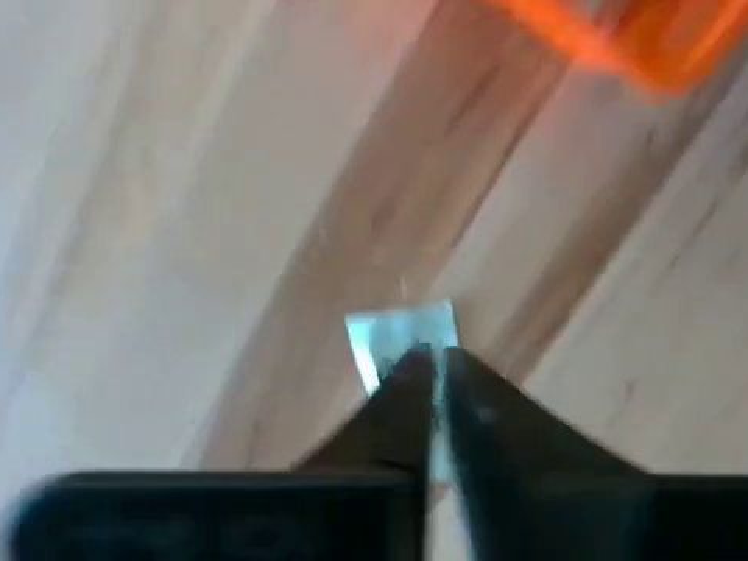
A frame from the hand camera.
Q: what correction lines the end effector up with the orange bin @ (663, 41)? horizontal and vertical
A: 0.067 metres to the left, then 0.073 metres down
B: 0.067 metres to the right, then 0.073 metres up
C: 0.067 metres to the right, then 0.073 metres down
D: 0.067 metres to the left, then 0.073 metres up
A: B: 0.067 metres to the right, then 0.073 metres up
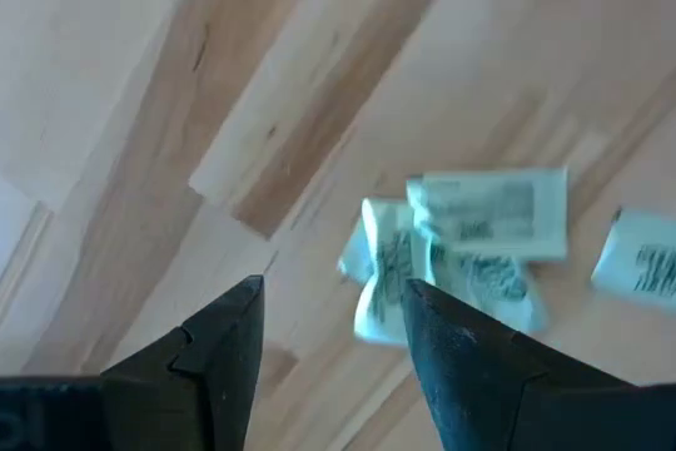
Q: what correction lines the end effector up with the white packet @ (493, 212)? horizontal and vertical
A: 0.066 metres to the left, then 0.007 metres up
B: 0.066 metres to the right, then 0.007 metres up
A: B: 0.066 metres to the right, then 0.007 metres up
